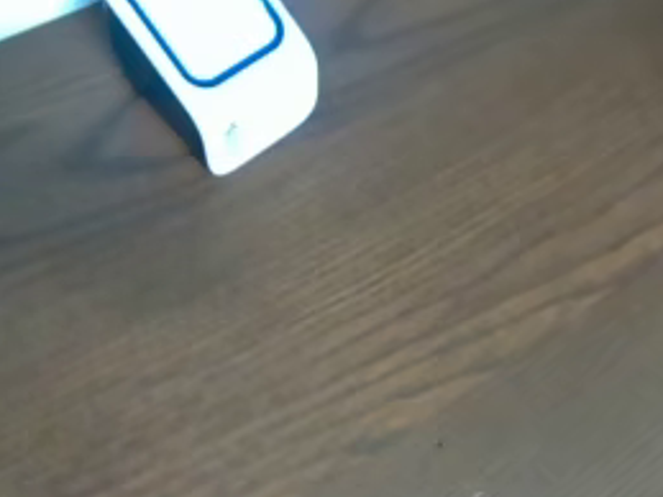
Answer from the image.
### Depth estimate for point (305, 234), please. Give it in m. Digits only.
0.524

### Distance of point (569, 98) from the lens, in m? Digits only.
0.596

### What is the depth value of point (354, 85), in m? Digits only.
0.576

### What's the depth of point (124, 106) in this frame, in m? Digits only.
0.545

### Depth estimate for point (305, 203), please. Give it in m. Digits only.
0.534

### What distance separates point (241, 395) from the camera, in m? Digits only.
0.477

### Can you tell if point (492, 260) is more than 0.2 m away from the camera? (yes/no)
yes

